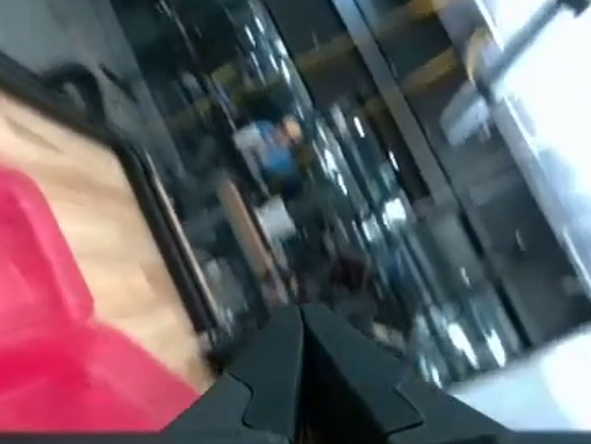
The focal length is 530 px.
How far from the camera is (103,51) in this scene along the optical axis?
11.676 ft

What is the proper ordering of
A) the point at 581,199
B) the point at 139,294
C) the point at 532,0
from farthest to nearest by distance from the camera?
the point at 581,199
the point at 532,0
the point at 139,294

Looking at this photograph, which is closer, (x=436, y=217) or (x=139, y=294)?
(x=139, y=294)

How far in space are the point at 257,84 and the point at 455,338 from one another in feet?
6.751

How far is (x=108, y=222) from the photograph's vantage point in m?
0.626

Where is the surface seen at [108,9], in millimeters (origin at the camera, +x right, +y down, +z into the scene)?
(-1303, -1478, 3606)

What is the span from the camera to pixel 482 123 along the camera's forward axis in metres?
3.562

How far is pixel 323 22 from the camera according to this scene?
142.63 inches

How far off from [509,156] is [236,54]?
6.266 feet

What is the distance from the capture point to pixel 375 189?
3479mm

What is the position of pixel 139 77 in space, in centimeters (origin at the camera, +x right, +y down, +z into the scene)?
(-106.1, -97.5, 353.3)

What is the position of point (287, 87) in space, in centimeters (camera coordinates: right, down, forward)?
(-6.6, -88.3, 353.2)

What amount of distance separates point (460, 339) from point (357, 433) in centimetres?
350.2

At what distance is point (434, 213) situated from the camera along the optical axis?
11.336 feet

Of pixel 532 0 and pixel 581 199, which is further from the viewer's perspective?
pixel 581 199

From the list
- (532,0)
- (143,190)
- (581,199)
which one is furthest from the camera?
(581,199)

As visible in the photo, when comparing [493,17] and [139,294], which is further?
[493,17]

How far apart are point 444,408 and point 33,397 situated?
344 millimetres

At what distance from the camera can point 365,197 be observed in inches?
136.26

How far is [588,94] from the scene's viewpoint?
3263mm

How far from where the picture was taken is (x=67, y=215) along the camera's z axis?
0.520 meters

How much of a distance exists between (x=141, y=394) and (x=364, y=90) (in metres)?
3.334

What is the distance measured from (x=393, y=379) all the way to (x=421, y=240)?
3.441 meters
